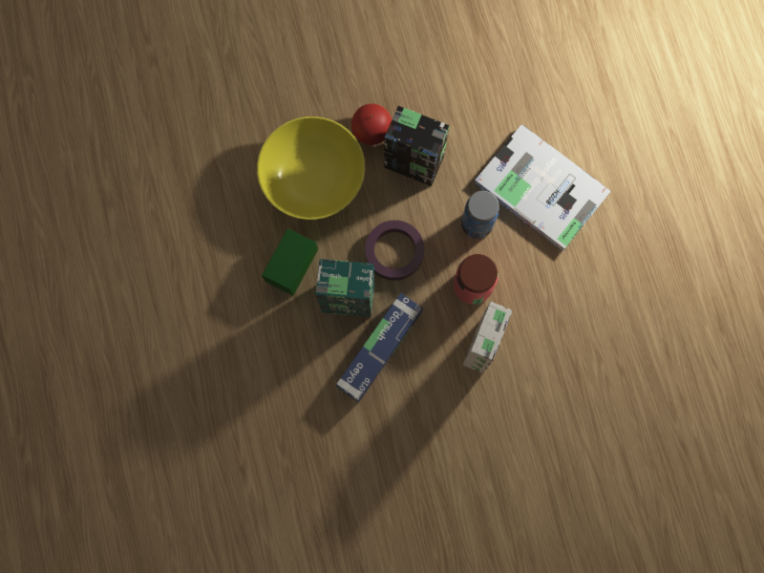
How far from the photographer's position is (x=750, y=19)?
192.9 cm

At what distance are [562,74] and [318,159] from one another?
0.502 metres

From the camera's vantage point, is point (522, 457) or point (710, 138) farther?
point (710, 138)

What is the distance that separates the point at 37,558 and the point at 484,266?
928 mm

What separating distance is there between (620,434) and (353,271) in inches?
22.16

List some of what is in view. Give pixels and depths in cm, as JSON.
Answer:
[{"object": "jar", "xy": [479, 214], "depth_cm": 172.4}, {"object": "book", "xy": [542, 187], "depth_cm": 183.4}]

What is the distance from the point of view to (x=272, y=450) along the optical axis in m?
1.755

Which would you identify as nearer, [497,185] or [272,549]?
[272,549]

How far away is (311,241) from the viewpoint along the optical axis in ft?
5.833

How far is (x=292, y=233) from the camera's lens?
1.781m

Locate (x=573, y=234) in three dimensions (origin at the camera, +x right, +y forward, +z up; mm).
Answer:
(352, 1815, 96)

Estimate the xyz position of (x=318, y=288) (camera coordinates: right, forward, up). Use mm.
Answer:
(-106, 1650, -4)

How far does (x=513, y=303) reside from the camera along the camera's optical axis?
181.1 cm

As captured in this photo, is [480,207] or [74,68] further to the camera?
[74,68]

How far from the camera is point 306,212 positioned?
1824mm

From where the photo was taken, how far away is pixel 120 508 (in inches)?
68.28

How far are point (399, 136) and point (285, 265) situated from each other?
0.308 m

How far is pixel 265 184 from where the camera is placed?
181.2cm
